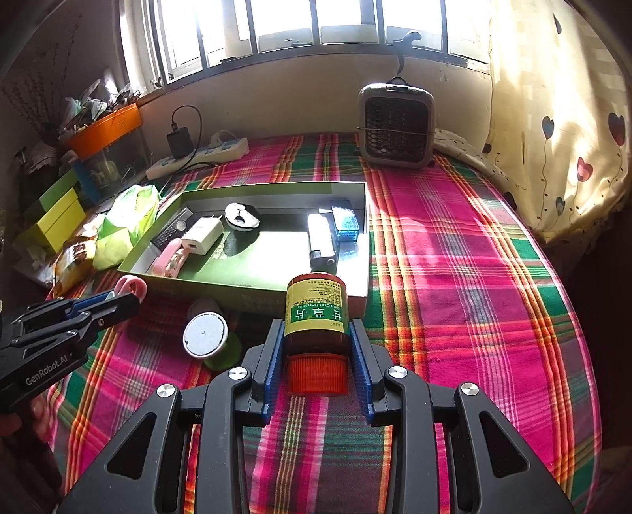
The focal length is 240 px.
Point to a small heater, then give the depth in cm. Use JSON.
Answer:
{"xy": [396, 124], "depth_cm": 29.9}

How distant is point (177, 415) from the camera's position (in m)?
0.06

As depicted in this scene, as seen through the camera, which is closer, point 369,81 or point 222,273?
point 222,273

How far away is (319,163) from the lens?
0.37 meters

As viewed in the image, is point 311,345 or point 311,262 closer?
point 311,345

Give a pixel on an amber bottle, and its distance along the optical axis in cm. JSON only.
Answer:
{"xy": [316, 316], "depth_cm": 10.3}

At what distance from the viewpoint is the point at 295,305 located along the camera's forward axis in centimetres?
10.9

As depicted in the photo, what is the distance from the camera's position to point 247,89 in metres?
0.44

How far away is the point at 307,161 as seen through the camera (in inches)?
15.19

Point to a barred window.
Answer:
(316, 19)

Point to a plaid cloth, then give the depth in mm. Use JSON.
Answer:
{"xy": [454, 276], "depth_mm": 192}

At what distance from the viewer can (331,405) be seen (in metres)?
0.14

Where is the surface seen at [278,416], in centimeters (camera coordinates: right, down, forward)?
(-2.3, 9.6, 13.3)

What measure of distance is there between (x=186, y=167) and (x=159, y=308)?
1.222 feet

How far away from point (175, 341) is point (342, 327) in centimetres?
15.3

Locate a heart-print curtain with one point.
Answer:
(560, 118)

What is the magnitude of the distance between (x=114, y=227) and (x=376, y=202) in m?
0.33

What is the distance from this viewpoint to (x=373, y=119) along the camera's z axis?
30.7 centimetres

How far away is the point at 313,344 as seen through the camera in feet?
0.32

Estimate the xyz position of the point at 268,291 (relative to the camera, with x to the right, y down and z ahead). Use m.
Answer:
(-0.030, 0.018, 0.159)

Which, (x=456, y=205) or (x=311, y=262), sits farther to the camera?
(x=456, y=205)

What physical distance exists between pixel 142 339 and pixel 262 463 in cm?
15.3
